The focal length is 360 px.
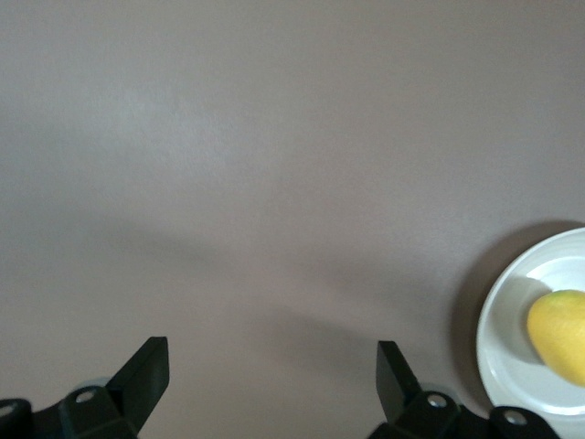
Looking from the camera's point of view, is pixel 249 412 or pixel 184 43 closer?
pixel 184 43

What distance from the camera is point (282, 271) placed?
1.033 feet

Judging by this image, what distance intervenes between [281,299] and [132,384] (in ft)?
0.669

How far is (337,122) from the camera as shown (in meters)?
0.307

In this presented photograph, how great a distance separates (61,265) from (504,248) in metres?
0.395

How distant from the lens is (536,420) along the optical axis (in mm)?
95

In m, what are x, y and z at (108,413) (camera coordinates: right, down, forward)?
(-0.051, 0.051, 0.095)

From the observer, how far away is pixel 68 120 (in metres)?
0.304

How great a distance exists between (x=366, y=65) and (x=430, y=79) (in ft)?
0.187

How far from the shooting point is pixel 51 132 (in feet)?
0.999

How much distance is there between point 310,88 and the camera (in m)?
0.305

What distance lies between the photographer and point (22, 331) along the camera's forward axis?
1.033ft

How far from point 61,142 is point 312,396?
31.7cm

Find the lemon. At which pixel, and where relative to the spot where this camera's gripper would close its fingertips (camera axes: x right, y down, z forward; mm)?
(559, 334), offset (212, 22, 103)

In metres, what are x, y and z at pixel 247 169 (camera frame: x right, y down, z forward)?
(-0.042, -0.047, 0.309)

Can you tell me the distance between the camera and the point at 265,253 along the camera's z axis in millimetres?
314
